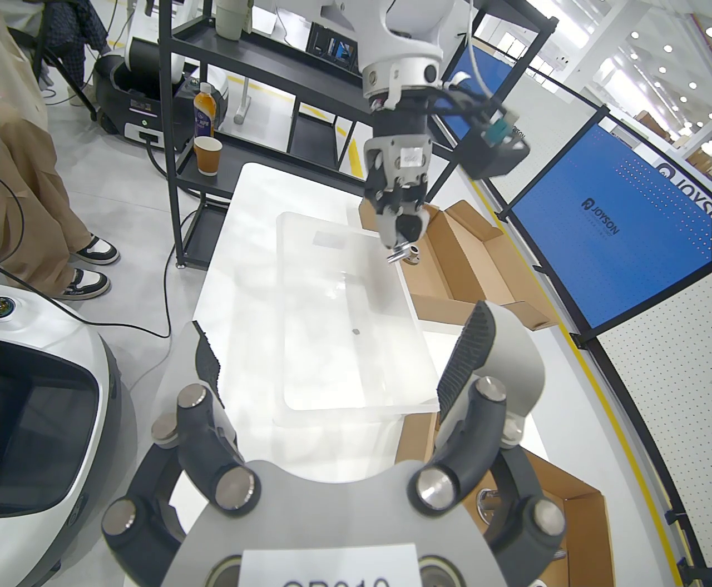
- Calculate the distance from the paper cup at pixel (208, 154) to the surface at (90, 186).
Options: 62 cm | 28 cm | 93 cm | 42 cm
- 93 cm
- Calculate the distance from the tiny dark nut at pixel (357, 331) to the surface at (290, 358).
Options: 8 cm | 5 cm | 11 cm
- 11 cm
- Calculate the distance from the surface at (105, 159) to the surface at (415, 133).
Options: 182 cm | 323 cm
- 182 cm
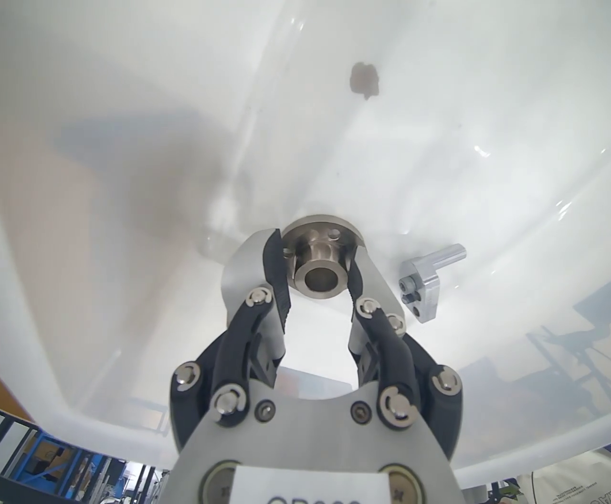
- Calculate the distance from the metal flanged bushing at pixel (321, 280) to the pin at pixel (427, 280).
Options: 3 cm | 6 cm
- 6 cm
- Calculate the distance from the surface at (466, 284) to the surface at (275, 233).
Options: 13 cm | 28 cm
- 13 cm
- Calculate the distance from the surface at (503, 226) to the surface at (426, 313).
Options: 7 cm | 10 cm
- 7 cm
